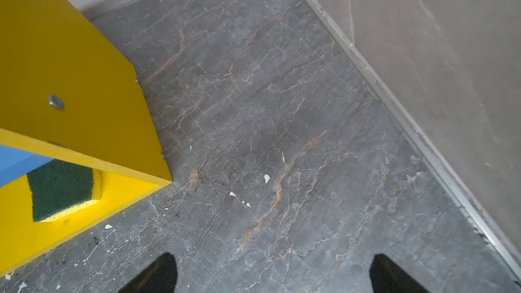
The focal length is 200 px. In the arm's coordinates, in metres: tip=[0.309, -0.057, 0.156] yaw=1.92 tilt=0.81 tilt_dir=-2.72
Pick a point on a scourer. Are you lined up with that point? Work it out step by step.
Scourer: pixel (60, 190)
Spot straight below the gripper: (282, 238)
Offset right in the image ≈ -0.257 m
Offset up in the image ≈ 0.053 m
Image right, in the arm's axes = (cos(yaw), sin(yaw)) = (cos(1.92), sin(1.92)) = (-0.342, 0.940)
Image up, in the arm's axes = (-sin(yaw), cos(yaw)) = (-0.940, -0.342)
Move = offset right × image right + offset up × image up = -0.257 × (-0.342, 0.940) + 0.053 × (-0.940, -0.342) = (0.038, -0.260) m
Goal = tip + move = (0.309, -0.057) + (0.038, -0.260) = (0.347, -0.317) m
Length of the move = √(0.038² + (-0.260)²) = 0.263 m
Lined up (within 0.02 m)? 0.263 ≥ 0.02, so no
